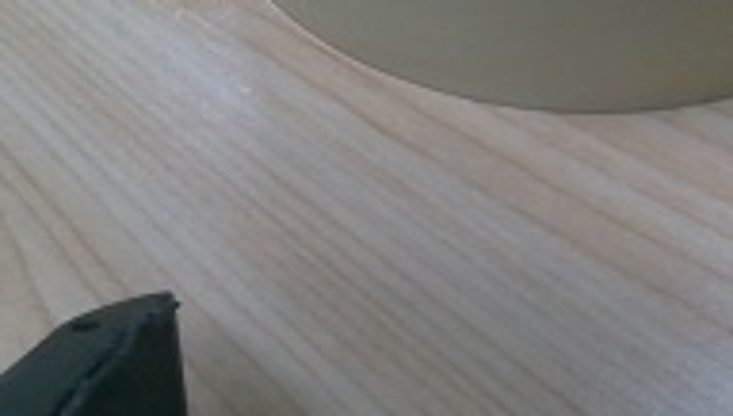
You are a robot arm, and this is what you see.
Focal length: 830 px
> Does point (586, 74) fall at a range of less than 3 inches from the camera? (yes/no)
No.
> What's the distance from my viewpoint to point (582, 17)?
Approx. 4.2 inches.
> distance from camera to point (437, 295)?
Approx. 4.3 inches.
> What is the true 3D distance from point (276, 291) to point (188, 326)?
Approx. 0.5 inches.
> Between point (376, 353) and point (204, 97), how much farther out is the latter?
Approx. 1.0 inches.
